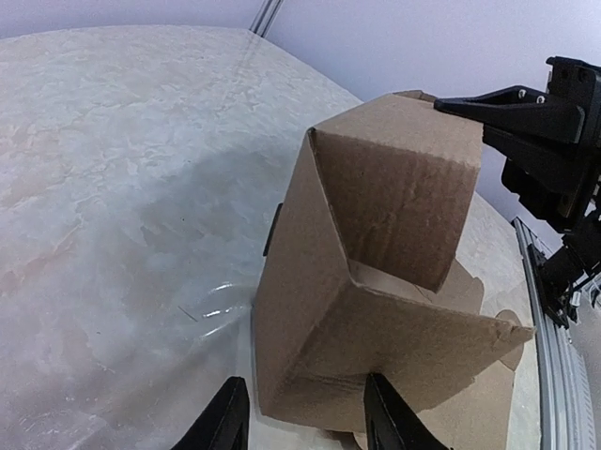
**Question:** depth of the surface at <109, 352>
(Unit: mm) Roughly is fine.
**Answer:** 125

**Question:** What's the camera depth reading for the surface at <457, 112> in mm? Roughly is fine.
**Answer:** 149

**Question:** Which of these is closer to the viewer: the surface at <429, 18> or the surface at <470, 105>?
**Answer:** surface at <470, 105>

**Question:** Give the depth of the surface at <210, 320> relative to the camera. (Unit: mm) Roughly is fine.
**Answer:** 164

